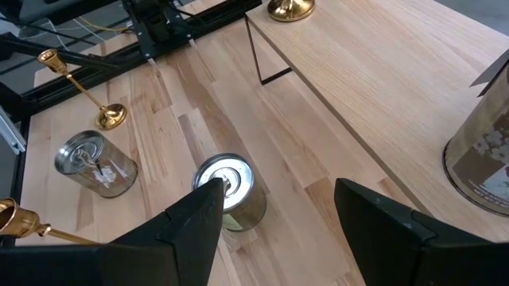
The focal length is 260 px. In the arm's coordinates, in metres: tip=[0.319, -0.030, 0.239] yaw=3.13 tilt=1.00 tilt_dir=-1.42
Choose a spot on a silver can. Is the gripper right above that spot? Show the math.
Silver can: pixel (92, 162)
Where the gripper would land: (319, 278)
Gap right in the picture ≈ -0.291 m
Gap up in the picture ≈ 0.141 m
Picture right, in the arm's axes = (cos(yaw), sin(yaw)) = (cos(3.13), sin(3.13)) = (-1.000, 0.012)
Picture up, in the arm's axes = (-sin(yaw), cos(yaw)) = (-0.012, -1.000)
Move = gap right × picture right + gap up × picture up = -0.291 × (-1.000, 0.012) + 0.141 × (-0.012, -1.000) = (0.289, -0.144) m
Target = tip + move = (0.319, -0.030) + (0.289, -0.144) = (0.608, -0.174) m
Distance to move = √(0.289² + (-0.144)²) = 0.323 m
Lined up (within 0.02 m)? 0.323 ≥ 0.02, so no
